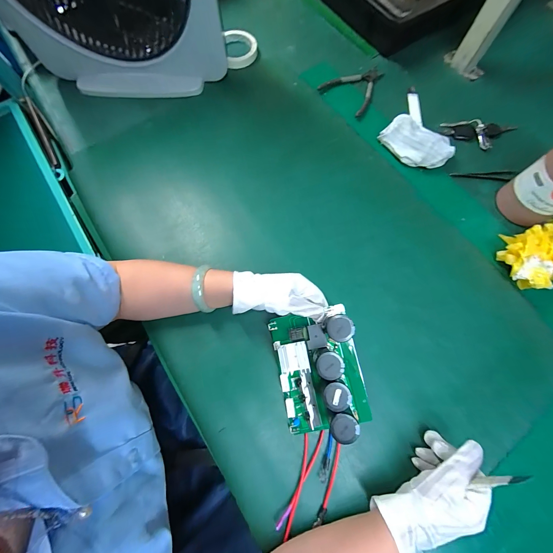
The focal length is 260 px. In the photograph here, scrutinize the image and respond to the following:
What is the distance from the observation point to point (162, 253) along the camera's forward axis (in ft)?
1.470

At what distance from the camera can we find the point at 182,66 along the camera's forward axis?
511 millimetres

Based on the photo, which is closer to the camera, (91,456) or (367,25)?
(91,456)

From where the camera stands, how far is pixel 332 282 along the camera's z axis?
1.481ft

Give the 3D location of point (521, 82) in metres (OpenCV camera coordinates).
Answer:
(0.534, -0.423, 0.568)

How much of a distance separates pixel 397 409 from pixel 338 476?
123mm

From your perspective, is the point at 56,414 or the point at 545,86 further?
the point at 545,86

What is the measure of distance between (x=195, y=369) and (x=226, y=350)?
53 mm

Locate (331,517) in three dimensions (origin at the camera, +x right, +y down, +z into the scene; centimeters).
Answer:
(6.9, 30.6, 33.1)

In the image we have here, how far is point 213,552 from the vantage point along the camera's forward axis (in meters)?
0.432

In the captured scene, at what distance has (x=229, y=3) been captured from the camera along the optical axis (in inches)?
25.28

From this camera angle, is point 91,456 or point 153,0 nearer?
point 91,456

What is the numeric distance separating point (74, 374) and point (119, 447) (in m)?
0.086

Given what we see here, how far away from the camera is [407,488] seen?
0.312m

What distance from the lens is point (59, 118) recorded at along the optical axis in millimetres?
522

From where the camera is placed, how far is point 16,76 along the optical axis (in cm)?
62.3

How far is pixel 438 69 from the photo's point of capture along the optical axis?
0.580 metres

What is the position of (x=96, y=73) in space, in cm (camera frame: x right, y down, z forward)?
(-36.1, -40.7, 52.3)

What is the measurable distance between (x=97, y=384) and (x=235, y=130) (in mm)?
499

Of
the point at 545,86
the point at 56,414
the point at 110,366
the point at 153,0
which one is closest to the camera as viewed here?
the point at 56,414

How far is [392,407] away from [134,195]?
56.6 centimetres

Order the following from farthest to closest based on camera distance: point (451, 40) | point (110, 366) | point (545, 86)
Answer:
point (451, 40)
point (545, 86)
point (110, 366)

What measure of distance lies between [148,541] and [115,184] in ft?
1.711
